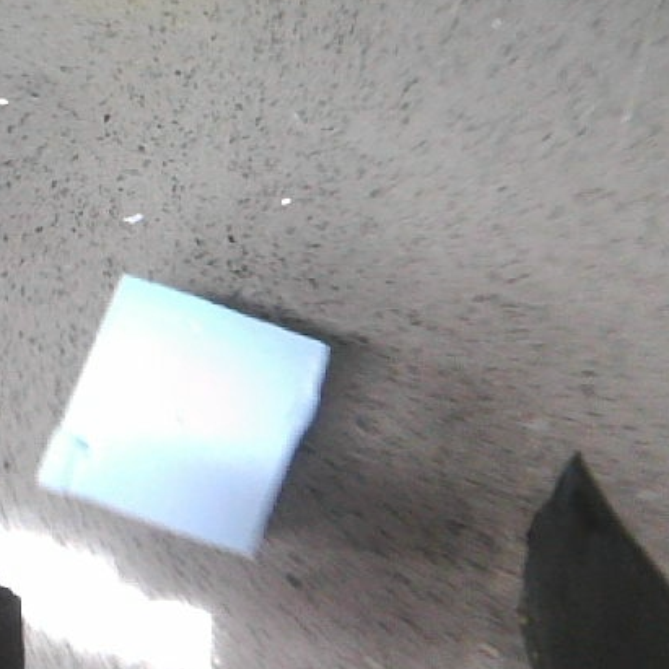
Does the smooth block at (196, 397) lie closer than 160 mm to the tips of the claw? yep
